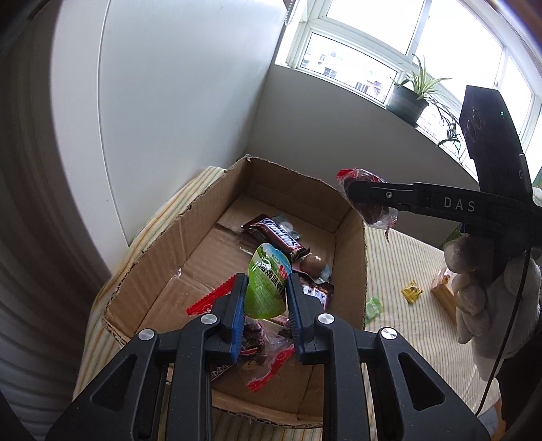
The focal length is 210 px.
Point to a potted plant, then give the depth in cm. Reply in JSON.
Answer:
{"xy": [410, 98], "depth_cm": 48.1}

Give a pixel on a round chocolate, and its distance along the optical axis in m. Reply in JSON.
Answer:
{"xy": [312, 264], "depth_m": 0.214}

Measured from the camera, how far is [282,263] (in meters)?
0.12

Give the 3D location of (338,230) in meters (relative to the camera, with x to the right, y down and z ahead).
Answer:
(0.100, 0.008, 0.282)

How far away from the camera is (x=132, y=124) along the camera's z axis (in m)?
0.13

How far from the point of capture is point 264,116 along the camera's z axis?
24.81 inches

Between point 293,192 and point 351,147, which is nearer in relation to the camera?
point 293,192

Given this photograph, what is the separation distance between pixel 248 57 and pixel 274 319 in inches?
17.56

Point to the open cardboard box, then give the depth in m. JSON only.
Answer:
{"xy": [163, 251], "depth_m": 0.148}

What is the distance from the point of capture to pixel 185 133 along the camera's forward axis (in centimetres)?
23.1

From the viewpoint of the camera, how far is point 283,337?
6.18 inches

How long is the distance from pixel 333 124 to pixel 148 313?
69.3 centimetres

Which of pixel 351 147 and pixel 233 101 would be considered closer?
pixel 233 101

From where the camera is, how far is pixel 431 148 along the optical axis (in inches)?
21.99

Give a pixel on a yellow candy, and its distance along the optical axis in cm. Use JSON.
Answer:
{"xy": [412, 292], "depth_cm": 24.5}

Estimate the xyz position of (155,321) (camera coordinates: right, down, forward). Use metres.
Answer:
(-0.094, 0.081, 0.144)

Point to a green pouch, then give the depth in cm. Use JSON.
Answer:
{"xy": [266, 282], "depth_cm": 10.6}

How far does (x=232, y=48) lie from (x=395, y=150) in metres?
0.64

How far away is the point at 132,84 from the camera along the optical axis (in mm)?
102

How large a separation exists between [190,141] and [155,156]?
0.08m

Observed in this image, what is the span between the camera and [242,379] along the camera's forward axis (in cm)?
13.2

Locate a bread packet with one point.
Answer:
(444, 295)

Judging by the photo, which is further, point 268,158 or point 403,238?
point 268,158
